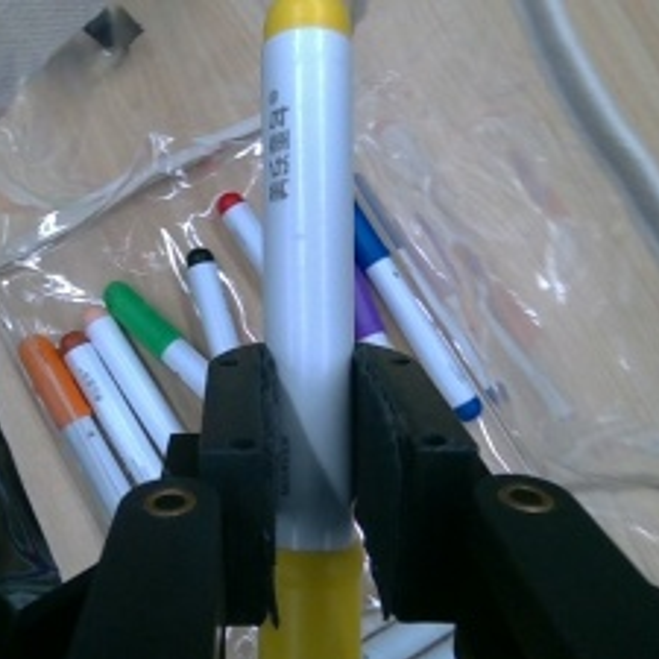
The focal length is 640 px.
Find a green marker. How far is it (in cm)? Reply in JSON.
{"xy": [144, 323], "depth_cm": 30.0}
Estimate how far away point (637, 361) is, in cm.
32.9
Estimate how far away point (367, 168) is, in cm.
34.0
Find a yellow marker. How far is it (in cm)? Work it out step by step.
Location: (308, 648)
Endpoints: (273, 351), (350, 351)
Apparent size = 350 - 273 = 77 px
Real size ≈ 1.2 cm
Distance from the camera = focal length × real size / apparent size = 640 × 1.2 / 77 = 10.0 cm
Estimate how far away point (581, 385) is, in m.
0.325
